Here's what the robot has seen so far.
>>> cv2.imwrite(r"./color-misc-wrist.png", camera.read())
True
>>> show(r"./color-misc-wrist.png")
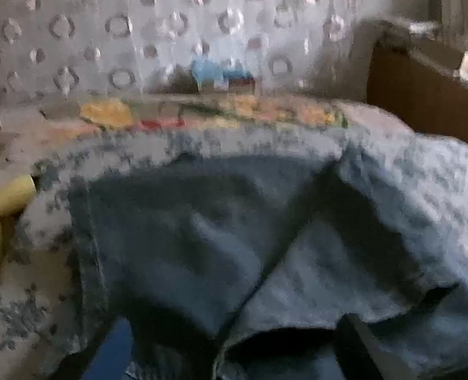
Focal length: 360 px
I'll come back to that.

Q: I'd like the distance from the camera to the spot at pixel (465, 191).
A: 40.8 centimeters
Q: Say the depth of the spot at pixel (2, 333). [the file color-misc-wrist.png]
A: 18.8 centimeters
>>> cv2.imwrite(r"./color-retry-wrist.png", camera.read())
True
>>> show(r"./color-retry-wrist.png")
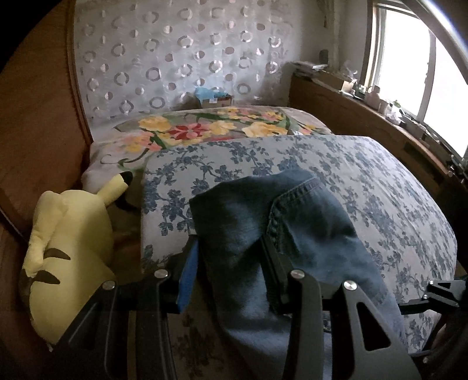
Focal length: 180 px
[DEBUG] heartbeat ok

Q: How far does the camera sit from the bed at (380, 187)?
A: 26.7 centimeters
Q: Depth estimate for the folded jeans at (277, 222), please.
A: 13.3 centimeters
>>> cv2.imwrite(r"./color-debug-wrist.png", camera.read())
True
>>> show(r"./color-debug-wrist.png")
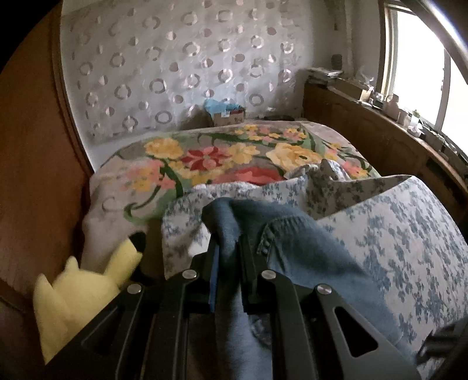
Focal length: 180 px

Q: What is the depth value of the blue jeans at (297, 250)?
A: 12.7 centimeters
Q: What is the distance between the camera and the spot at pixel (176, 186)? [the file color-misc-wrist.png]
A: 27.9 centimeters
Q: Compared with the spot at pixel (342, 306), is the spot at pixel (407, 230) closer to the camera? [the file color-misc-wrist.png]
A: no
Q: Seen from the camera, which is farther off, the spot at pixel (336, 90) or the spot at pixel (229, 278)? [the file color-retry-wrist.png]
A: the spot at pixel (336, 90)
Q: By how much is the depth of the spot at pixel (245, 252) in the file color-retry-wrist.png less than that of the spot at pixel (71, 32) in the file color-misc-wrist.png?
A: 162.7 centimeters
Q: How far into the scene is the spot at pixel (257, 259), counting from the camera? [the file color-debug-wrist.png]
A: 9.8 centimeters
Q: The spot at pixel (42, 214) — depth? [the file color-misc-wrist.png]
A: 30.3 centimeters
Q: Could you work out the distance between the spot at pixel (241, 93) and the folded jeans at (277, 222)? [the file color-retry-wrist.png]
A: 205.7 centimeters
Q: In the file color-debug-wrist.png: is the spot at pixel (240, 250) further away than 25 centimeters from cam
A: no
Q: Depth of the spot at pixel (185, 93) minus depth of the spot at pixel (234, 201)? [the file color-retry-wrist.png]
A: 151.4 centimeters
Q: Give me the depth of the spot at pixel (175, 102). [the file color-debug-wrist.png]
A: 150.2 centimeters
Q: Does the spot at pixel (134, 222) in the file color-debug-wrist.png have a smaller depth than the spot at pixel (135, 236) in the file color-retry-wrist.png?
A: no
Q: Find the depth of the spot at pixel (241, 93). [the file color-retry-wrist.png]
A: 181.2 centimeters
